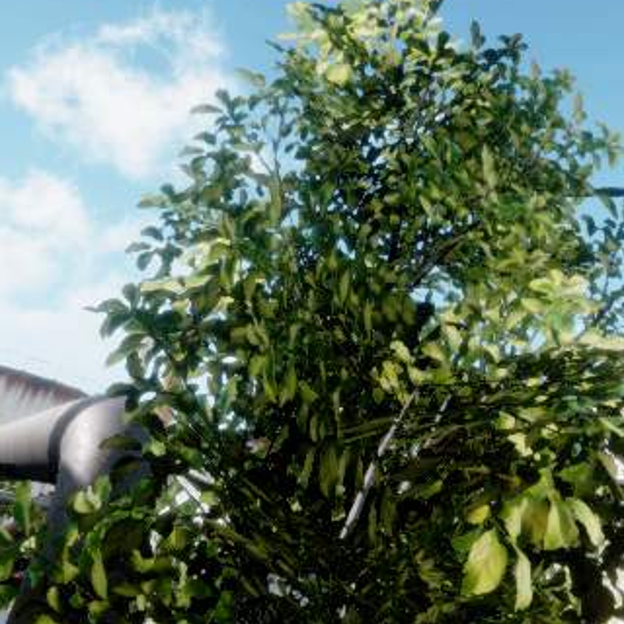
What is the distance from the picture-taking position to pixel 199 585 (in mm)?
2913

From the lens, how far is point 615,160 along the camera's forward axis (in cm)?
342

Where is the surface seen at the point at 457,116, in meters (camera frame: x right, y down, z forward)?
(1.02, -1.38, 4.13)

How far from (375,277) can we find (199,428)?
833 millimetres

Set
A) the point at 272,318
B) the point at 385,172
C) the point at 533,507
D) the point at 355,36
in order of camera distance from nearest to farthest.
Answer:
the point at 272,318
the point at 533,507
the point at 385,172
the point at 355,36

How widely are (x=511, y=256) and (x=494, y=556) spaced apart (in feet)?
6.32

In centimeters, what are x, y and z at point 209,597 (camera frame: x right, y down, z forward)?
(-39, 117, 309)

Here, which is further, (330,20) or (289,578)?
(330,20)

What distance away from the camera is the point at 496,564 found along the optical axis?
2.18m

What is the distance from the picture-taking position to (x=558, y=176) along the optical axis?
158 inches

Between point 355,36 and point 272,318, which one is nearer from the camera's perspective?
point 272,318

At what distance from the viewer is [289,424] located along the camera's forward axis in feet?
9.58

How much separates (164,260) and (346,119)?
1496 millimetres

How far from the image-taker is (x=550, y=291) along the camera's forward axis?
2536mm

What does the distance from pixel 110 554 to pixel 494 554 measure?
4.04ft

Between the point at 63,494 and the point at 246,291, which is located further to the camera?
the point at 63,494

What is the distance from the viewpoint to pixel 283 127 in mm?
3738

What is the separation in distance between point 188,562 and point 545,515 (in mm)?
1437

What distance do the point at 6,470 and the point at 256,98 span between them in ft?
9.37

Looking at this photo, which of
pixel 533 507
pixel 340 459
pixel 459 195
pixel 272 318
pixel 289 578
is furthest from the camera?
pixel 459 195

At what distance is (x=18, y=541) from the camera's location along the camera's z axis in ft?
158

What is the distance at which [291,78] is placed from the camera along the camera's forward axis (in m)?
3.53

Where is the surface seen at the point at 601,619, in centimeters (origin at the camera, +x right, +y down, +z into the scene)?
(130, 133, 289)
